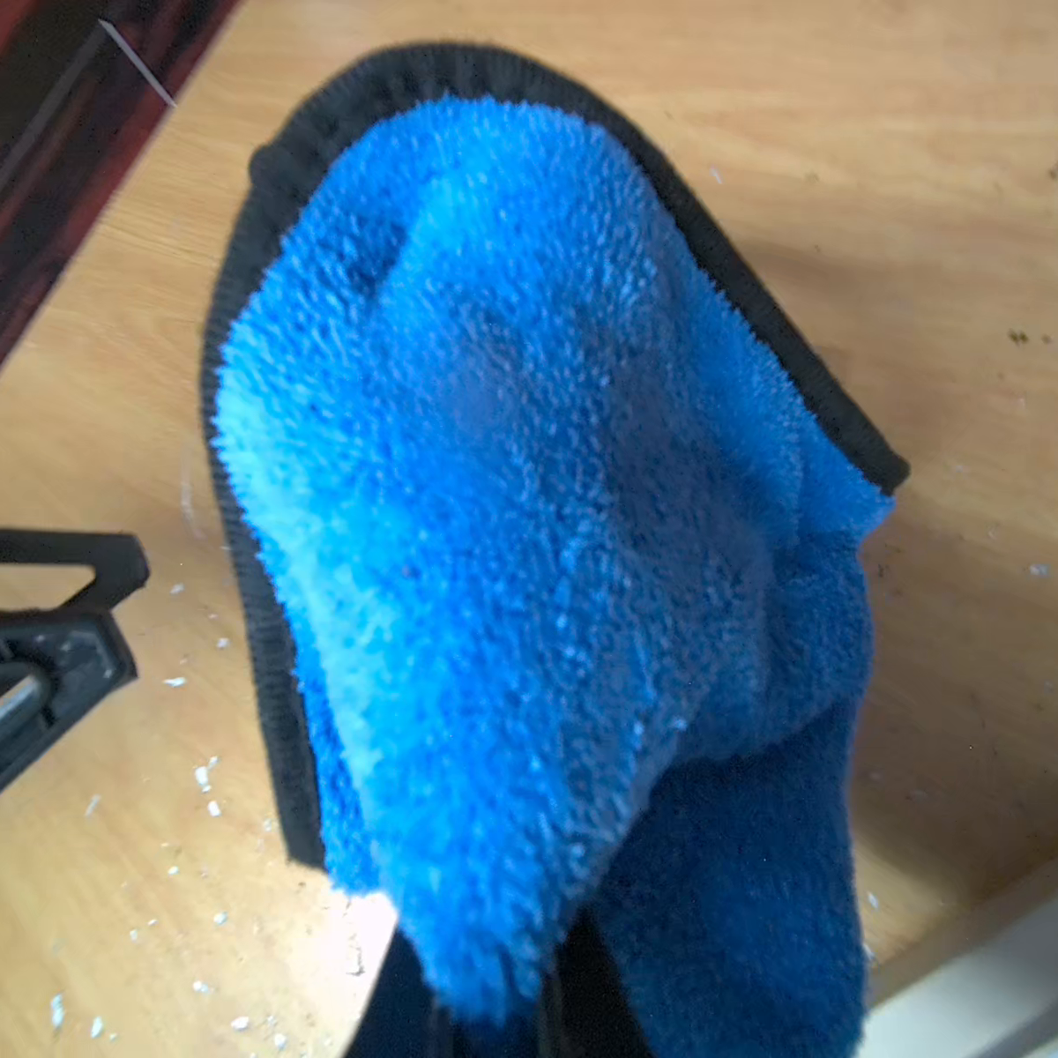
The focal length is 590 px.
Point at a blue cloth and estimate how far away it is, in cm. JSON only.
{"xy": [559, 509], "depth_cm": 7.1}
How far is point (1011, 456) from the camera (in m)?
0.191
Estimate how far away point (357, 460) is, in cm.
7.3
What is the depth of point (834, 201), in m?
0.245
